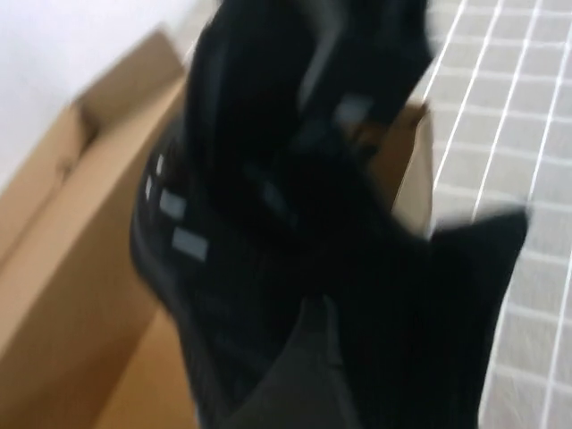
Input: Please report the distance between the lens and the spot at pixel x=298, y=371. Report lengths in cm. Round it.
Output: 8
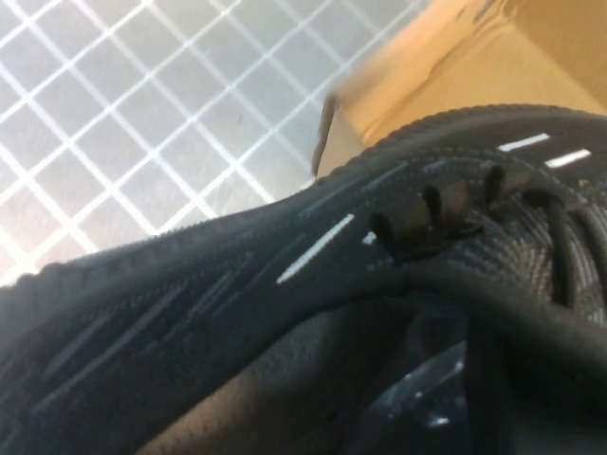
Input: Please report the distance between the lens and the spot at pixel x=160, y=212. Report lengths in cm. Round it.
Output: 42
